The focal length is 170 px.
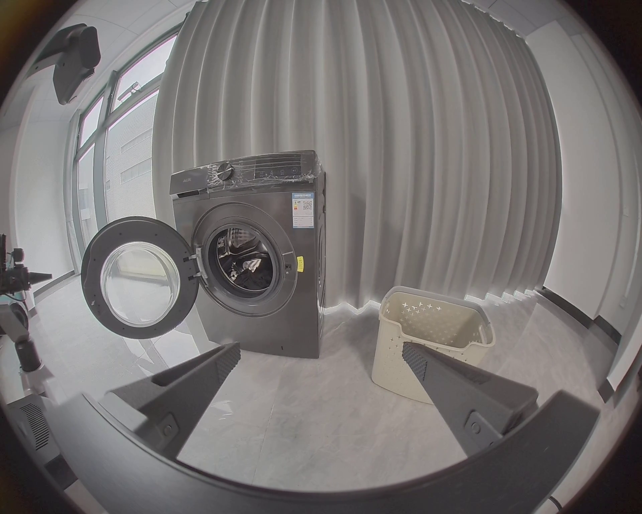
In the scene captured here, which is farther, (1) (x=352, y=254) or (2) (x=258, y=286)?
(1) (x=352, y=254)

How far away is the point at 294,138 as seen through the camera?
82.9 cm

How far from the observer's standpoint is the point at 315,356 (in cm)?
71.7

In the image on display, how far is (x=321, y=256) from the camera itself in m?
0.672

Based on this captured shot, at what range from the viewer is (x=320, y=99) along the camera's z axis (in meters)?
0.738

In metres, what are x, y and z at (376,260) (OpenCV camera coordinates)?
(0.345, 0.021, 1.057)

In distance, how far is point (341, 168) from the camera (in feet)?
2.884

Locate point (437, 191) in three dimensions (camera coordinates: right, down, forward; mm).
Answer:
(651, -364, 826)

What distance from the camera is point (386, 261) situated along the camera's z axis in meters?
1.031

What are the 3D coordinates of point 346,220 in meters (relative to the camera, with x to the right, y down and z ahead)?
(0.151, -0.210, 0.996)

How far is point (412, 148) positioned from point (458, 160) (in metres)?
0.326

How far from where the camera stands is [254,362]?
70.4cm

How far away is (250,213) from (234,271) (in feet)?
1.145

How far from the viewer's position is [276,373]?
2.154ft

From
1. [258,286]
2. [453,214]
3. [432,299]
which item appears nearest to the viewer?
[432,299]

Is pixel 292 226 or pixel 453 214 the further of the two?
pixel 453 214

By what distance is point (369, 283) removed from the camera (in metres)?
1.089

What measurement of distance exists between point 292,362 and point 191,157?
1.333m

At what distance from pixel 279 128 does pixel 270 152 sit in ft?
0.498

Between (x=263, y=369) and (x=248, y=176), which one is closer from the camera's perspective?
(x=248, y=176)

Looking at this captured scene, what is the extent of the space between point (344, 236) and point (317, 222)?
1.682 feet

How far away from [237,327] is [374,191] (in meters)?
0.964

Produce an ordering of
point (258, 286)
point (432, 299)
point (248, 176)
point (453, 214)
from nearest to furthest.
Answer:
point (248, 176) → point (432, 299) → point (258, 286) → point (453, 214)
